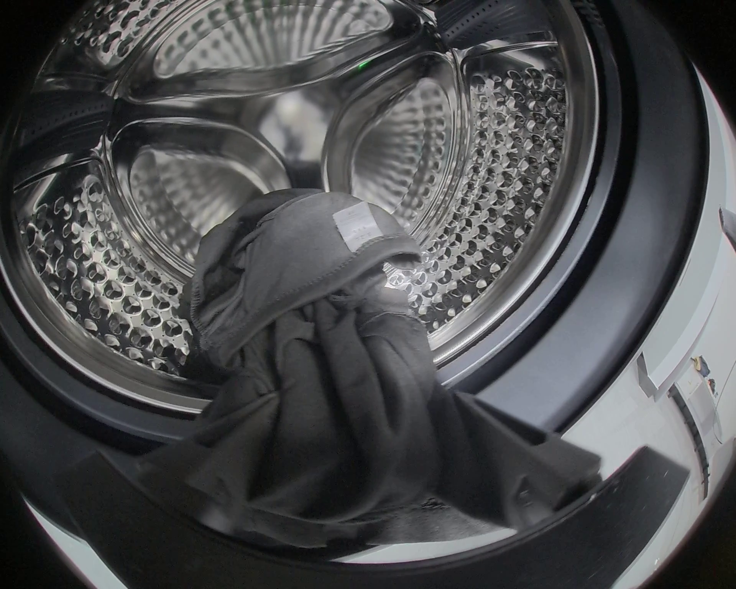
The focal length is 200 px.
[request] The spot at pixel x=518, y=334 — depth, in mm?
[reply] 97 mm
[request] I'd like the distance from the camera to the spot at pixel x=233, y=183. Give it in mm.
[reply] 192 mm
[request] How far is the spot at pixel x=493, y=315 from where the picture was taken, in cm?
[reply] 11.1 cm
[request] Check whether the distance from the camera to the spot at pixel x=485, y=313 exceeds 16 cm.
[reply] No
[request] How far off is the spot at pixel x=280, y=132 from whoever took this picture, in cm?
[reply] 16.3 cm
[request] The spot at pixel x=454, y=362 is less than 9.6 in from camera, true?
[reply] Yes
